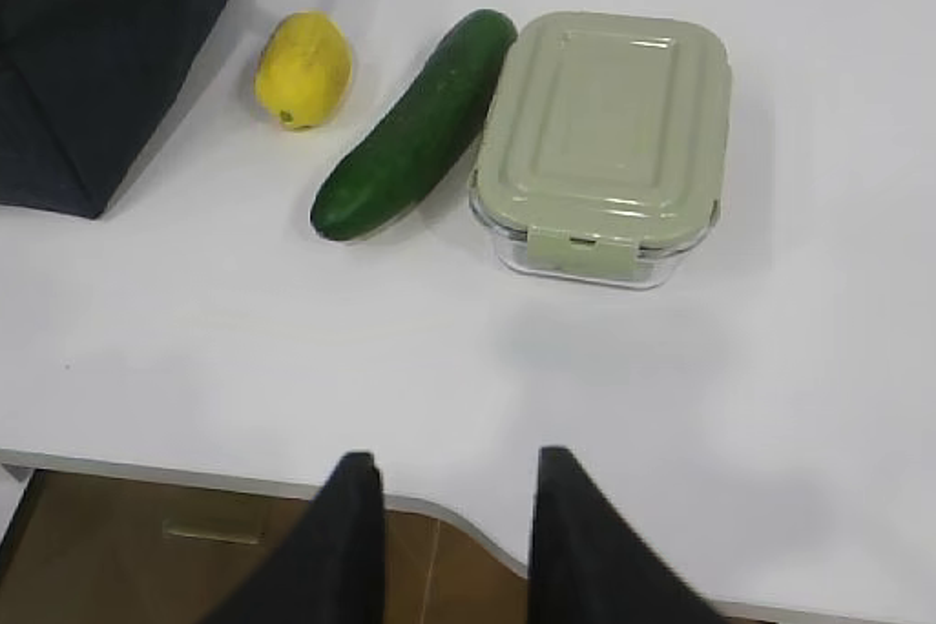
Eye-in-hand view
Q: Measure the width of the lemon from the image. Use meters. Round it. Digits only.
A: 0.04
Q: Work out how long the lemon is. Use meters. Round it. Digits only.
A: 0.06
Q: Not the length, the width: how wide is the cucumber in meters? Round it. Digits only.
A: 0.04
Q: What distance is the cucumber from the camera at in meters? Round it. Digits only.
A: 0.43
